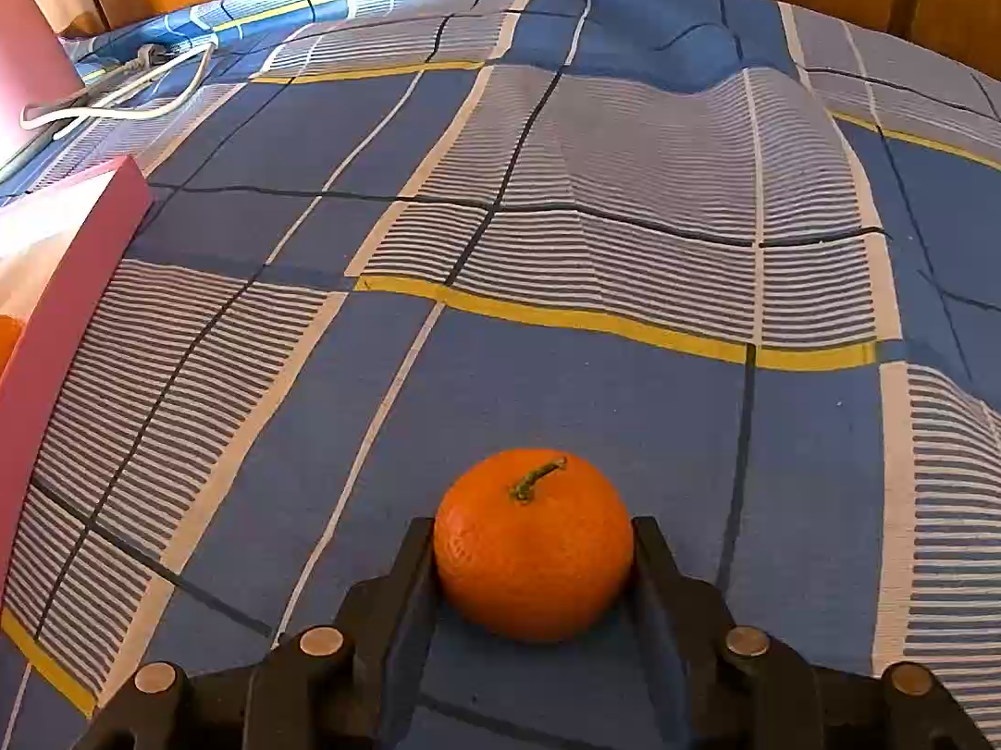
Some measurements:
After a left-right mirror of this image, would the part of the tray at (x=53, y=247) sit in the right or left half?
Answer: right
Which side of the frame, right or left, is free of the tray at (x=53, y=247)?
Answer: right
